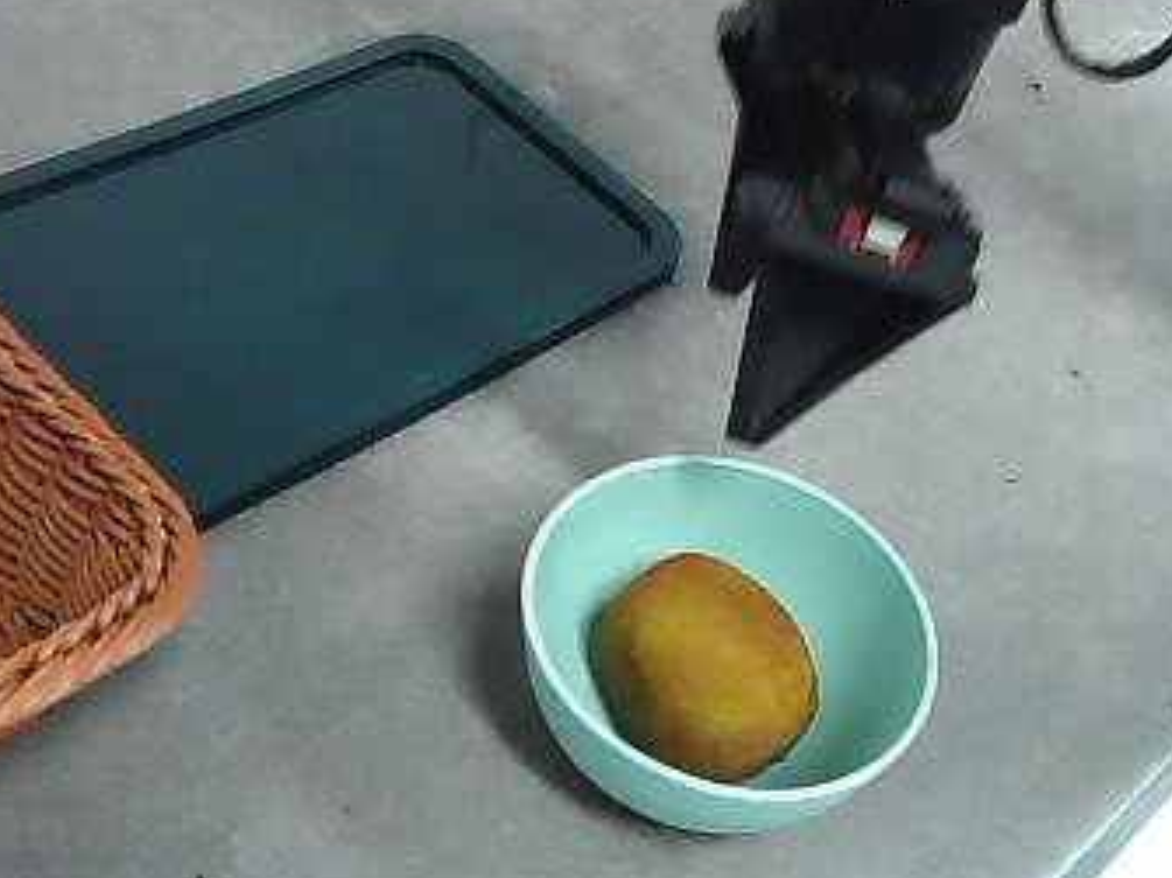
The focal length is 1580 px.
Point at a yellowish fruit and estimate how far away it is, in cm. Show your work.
Location: (704, 666)
Edge pixels: (620, 589), (786, 755)
Size in pixels = √((786 − 620)² + (755 − 589)²) = 235 px
Actual size ≈ 6.8 cm
Depth = focal length × actual size / size in pixels = 1580 × 6.8 / 235 = 45.7 cm
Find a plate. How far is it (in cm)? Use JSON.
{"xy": [299, 264], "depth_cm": 56.8}
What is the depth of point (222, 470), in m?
0.50
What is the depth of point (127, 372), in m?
0.52
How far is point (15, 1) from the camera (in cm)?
63.1
